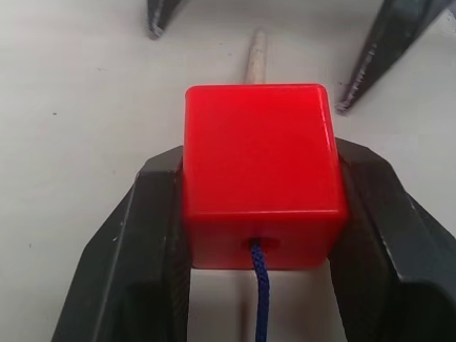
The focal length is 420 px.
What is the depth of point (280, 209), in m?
0.071
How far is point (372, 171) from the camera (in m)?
0.075
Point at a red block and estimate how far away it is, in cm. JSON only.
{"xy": [264, 170], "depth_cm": 7.6}
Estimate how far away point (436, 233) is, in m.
0.063
